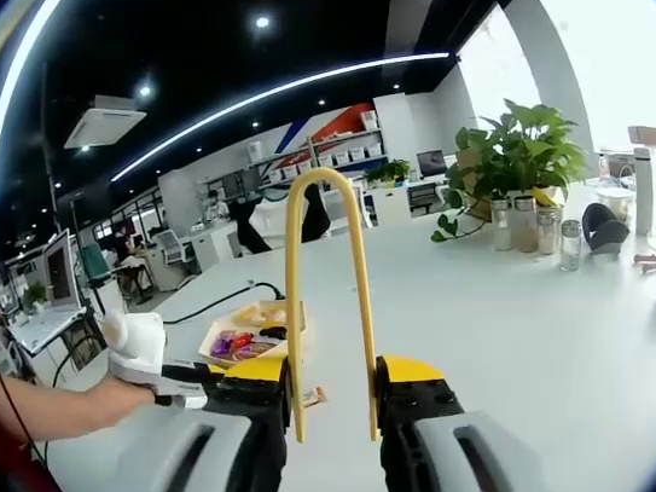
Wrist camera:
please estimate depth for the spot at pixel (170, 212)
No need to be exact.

15 feet

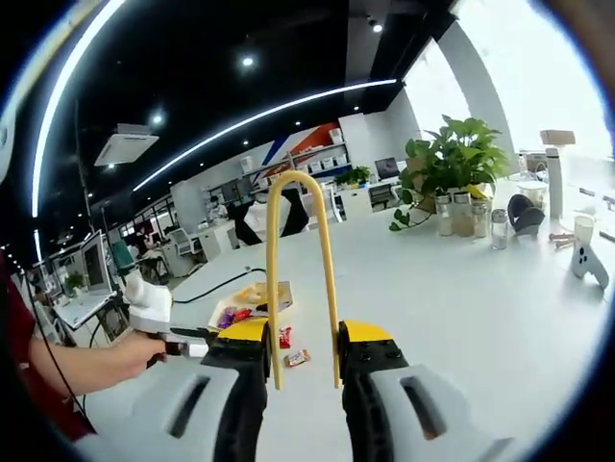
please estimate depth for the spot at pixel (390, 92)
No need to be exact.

12 feet

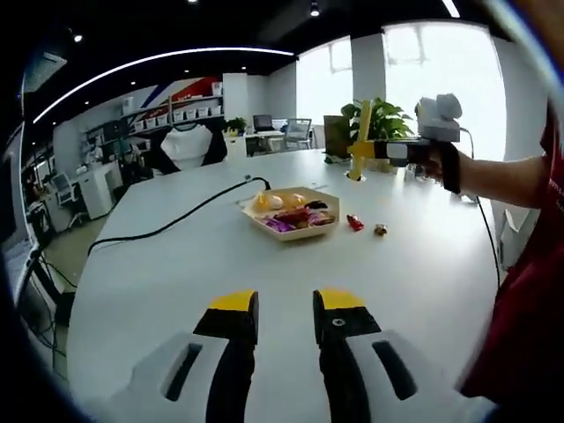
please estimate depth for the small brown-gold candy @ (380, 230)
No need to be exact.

1 foot

